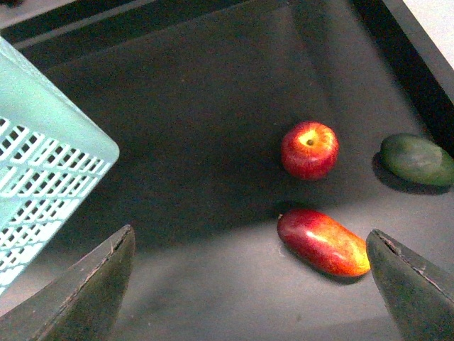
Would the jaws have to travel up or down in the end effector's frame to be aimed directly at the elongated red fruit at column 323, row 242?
down
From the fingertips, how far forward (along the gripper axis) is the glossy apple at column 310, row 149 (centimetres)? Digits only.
27.0
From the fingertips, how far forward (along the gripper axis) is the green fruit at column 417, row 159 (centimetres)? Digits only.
24.5
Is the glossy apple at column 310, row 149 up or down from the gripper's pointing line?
down
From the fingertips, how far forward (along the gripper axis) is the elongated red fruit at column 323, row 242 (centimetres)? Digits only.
17.9
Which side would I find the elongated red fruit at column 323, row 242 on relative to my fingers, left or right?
right
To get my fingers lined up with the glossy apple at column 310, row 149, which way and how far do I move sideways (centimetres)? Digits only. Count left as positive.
-10.3
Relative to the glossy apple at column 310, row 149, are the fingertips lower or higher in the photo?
lower
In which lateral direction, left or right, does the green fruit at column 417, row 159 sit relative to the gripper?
right
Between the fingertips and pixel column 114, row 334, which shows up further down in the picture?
pixel column 114, row 334
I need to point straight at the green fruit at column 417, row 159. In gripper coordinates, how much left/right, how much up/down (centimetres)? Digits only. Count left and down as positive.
-23.5, 9.4
